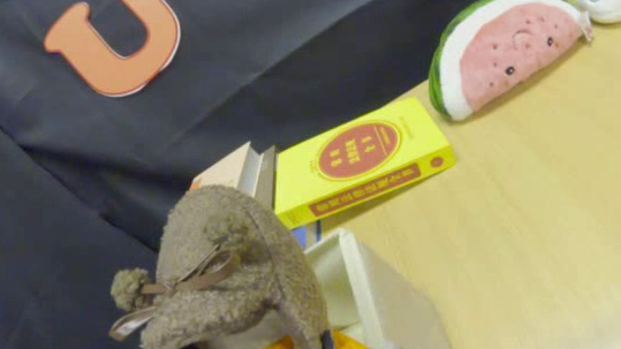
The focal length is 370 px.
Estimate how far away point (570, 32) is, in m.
0.468
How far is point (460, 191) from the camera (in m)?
0.473
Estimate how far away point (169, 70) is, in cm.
76.0
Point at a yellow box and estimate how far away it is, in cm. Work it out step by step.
Location: (388, 149)
Edges: (275, 197), (439, 128)
Size in pixels = √((439 - 275)² + (197 - 128)²) = 178 px
Real size ≈ 27.5 cm
Distance from the camera = focal length × real size / size in pixels = 370 × 27.5 / 178 = 57.2 cm
